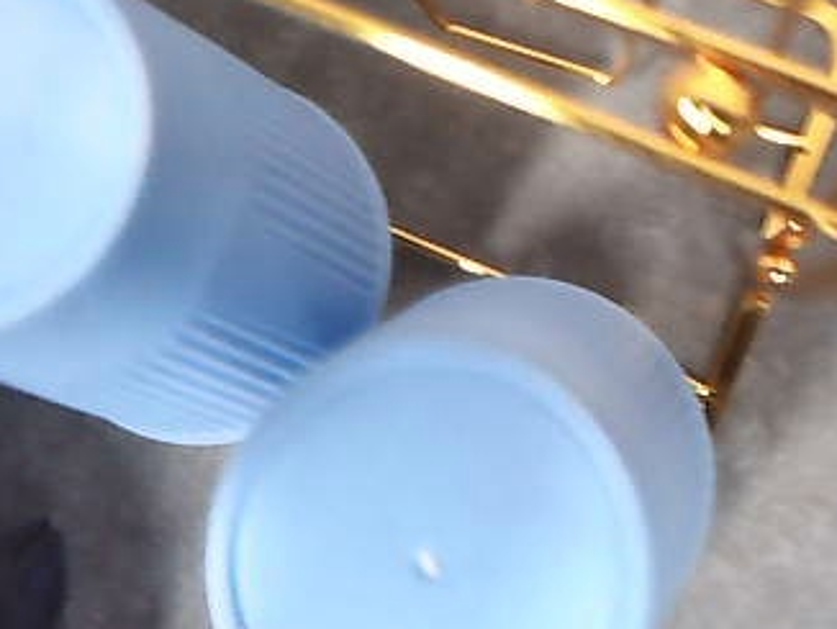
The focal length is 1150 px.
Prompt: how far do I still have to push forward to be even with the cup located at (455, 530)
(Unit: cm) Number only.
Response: 1.7

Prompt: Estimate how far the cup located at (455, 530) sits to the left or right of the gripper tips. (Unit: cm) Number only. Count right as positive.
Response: -0.5

